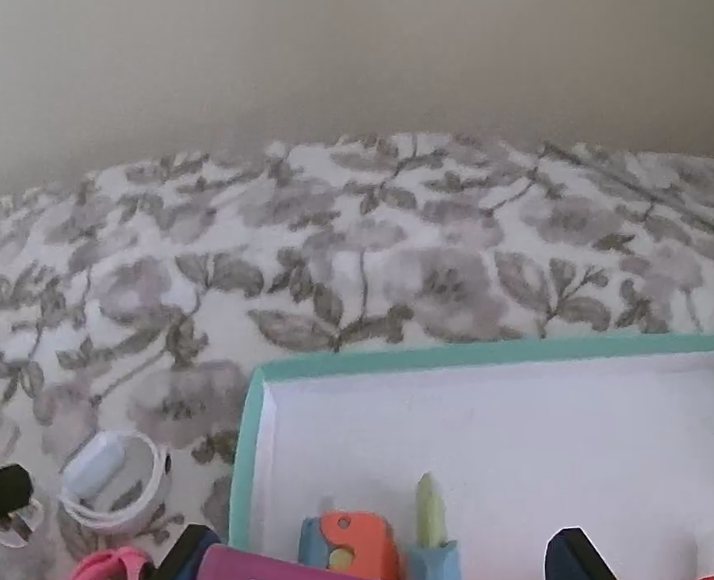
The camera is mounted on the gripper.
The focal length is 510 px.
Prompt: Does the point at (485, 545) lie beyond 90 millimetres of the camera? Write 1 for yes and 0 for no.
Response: 1

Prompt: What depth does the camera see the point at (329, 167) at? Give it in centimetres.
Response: 42.0 centimetres

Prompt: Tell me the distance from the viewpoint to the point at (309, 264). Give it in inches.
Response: 12.5 inches

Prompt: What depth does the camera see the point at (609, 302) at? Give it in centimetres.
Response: 28.5 centimetres

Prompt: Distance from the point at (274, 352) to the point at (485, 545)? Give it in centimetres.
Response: 15.6 centimetres

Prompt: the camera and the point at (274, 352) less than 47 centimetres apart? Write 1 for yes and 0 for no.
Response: 1

